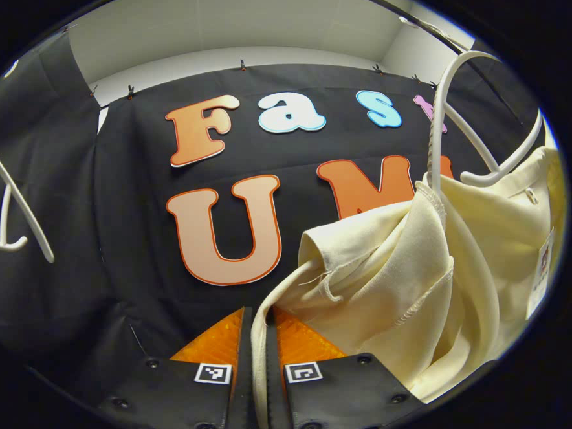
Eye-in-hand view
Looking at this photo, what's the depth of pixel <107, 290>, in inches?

approximately 16.1 in

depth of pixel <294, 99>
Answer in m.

approximately 0.663 m

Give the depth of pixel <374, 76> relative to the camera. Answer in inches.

approximately 29.9 in

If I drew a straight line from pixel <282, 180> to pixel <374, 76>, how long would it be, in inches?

approximately 33.6 in

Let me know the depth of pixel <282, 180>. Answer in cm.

approximately 58.2 cm

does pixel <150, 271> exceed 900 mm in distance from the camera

no

